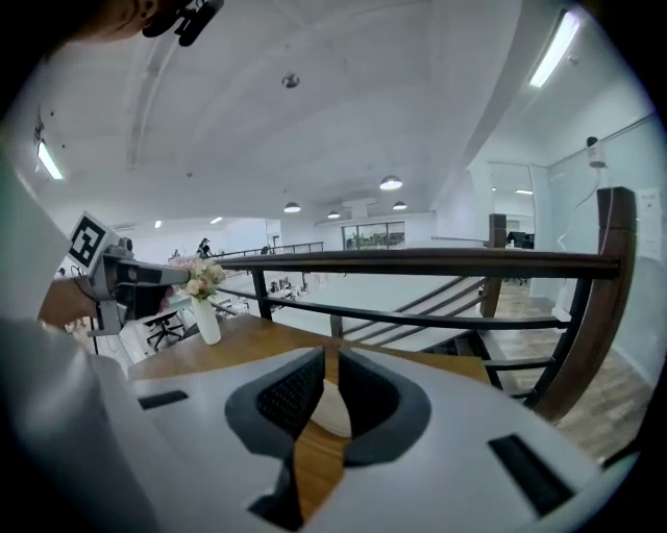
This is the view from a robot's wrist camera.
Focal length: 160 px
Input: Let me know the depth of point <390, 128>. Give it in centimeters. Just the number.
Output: 258.6
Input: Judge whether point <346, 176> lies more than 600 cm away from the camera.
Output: No
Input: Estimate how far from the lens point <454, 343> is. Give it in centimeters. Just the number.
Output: 147.6
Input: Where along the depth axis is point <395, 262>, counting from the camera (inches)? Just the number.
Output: 17.6
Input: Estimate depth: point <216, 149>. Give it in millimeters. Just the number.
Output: 2480
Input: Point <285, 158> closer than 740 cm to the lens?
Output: Yes
